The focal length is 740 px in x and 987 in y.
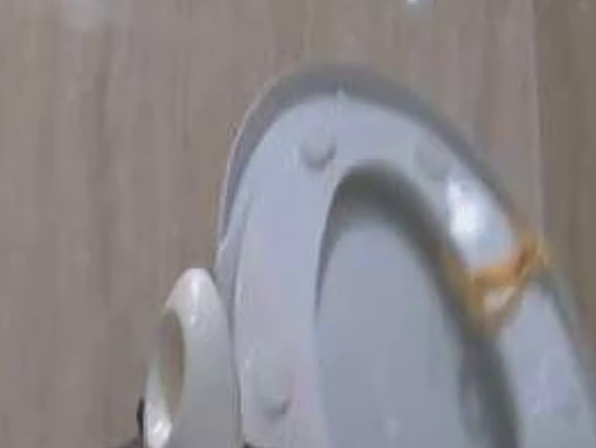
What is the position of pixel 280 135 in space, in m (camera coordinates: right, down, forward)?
(-0.022, -0.067, 0.754)

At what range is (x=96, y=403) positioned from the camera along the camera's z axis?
0.832m

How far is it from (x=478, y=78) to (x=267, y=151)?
0.562 meters

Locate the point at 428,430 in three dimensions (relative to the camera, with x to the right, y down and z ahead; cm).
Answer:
(12.1, 15.1, 74.6)

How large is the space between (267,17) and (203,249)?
280 millimetres

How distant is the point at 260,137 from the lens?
0.750 m

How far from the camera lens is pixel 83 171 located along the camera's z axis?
880 millimetres

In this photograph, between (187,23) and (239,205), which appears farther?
(187,23)

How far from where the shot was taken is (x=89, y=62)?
914mm

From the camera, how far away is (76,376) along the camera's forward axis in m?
0.825

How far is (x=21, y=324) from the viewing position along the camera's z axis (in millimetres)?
807

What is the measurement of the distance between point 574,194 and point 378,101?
47.4 cm

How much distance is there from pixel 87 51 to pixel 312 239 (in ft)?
1.294

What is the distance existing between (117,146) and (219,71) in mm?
172

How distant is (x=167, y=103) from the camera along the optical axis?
955 millimetres

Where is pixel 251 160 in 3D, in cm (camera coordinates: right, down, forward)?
(-5.0, -4.7, 73.1)

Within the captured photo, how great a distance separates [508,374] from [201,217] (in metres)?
0.395

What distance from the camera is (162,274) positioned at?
2.960ft

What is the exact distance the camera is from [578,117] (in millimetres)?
1192
